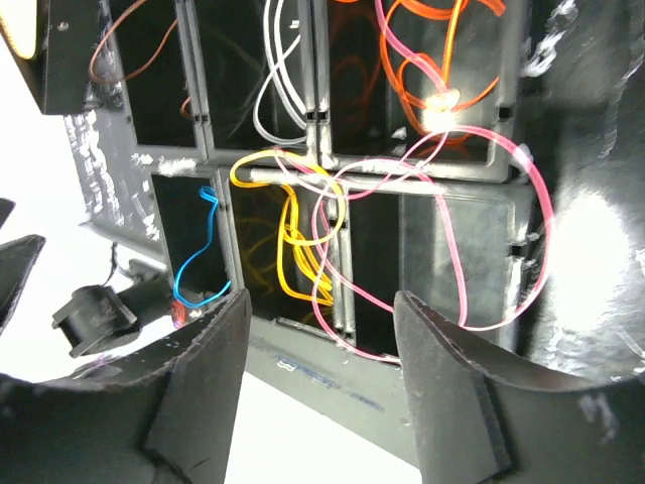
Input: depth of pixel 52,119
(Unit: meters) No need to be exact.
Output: I'd estimate 0.68 meters.
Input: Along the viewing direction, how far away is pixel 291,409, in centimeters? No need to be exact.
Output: Approximately 52 centimeters.
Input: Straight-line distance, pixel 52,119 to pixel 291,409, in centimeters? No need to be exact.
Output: Close to 64 centimeters.
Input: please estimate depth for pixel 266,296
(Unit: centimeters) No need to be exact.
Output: 39 centimeters from the camera.
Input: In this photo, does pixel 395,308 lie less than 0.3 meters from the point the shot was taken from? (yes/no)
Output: Yes
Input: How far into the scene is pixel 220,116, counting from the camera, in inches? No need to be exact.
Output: Its depth is about 13 inches.
